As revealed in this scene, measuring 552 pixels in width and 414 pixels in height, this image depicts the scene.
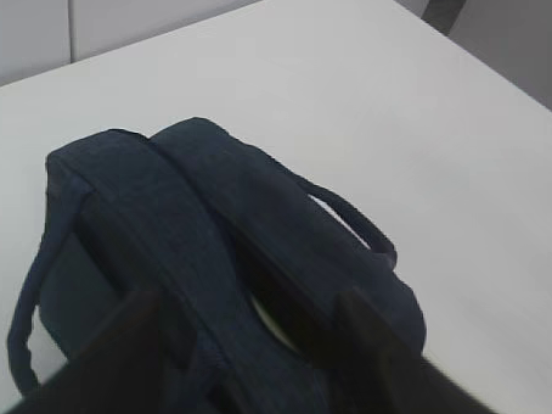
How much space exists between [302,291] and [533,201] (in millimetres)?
409

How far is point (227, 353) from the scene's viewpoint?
0.881 feet

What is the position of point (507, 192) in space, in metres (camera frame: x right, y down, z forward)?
(0.239, -0.015, 0.641)

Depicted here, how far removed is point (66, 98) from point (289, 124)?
0.766 ft

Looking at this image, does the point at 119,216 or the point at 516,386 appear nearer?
the point at 119,216

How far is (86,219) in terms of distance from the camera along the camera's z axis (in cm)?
32.0

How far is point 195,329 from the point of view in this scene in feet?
0.90

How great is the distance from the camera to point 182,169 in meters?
0.34

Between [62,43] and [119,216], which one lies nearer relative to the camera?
[119,216]

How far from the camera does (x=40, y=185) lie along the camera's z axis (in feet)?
1.72

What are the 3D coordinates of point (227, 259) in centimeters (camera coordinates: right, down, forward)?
(-2.5, 2.7, 30.9)

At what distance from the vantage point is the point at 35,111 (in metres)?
0.57

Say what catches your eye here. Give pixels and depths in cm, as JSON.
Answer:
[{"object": "bag", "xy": [213, 231], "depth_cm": 31.3}]

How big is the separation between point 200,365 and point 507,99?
0.60 metres

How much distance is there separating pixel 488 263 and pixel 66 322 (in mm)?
381

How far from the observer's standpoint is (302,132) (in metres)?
0.63

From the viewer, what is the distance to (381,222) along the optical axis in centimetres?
58.1

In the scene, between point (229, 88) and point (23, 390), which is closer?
point (23, 390)
